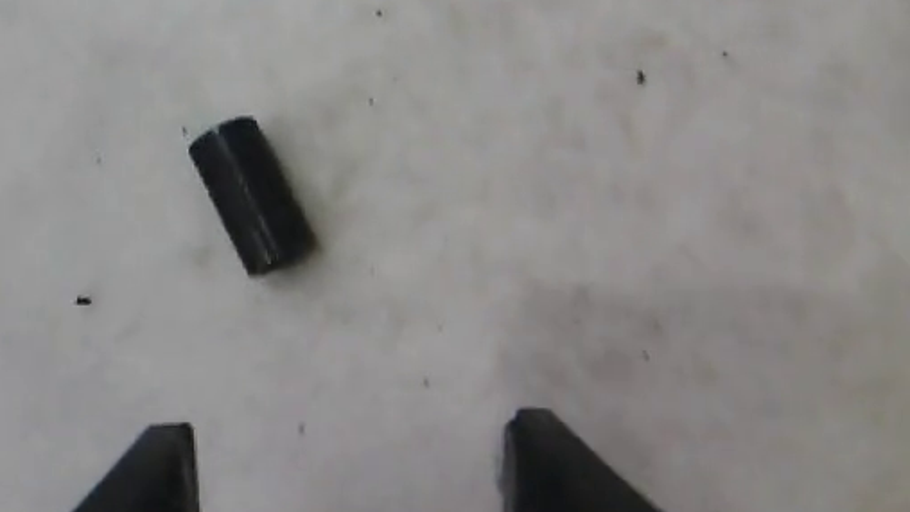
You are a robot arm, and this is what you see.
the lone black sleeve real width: 1.9 centimeters
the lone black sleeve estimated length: 4.0 centimeters
